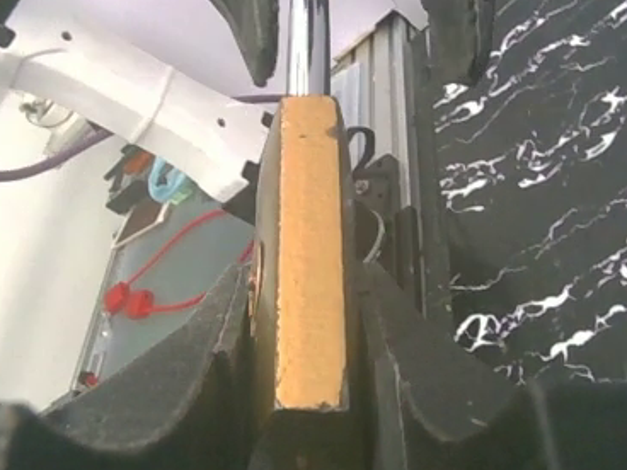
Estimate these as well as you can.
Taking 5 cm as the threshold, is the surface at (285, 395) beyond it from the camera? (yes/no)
yes

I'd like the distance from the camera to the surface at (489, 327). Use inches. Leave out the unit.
19.5

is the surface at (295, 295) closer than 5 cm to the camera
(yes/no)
no

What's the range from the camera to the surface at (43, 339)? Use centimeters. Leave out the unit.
241.1

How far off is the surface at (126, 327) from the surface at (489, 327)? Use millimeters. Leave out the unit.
580

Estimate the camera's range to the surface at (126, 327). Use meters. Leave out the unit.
0.952

